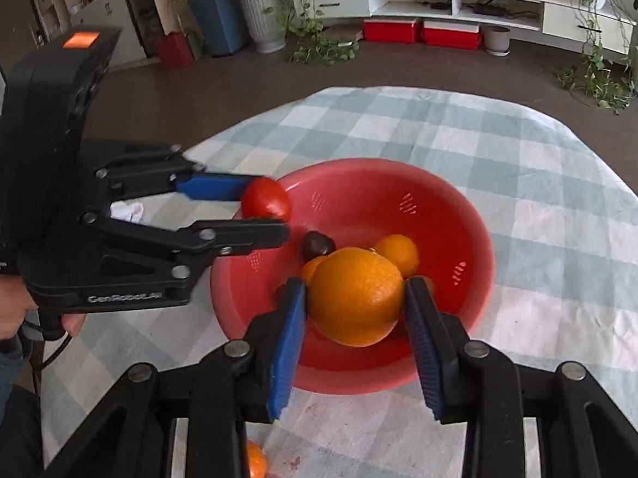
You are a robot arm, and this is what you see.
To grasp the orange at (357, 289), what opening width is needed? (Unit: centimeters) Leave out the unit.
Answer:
3.4
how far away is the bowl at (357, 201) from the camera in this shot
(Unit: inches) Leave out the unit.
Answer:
11.7
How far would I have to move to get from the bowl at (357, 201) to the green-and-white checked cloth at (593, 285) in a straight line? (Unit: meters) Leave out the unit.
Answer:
0.226
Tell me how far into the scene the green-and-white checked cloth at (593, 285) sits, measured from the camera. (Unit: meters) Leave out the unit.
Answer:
0.226
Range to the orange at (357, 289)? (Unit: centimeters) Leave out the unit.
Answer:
10.9
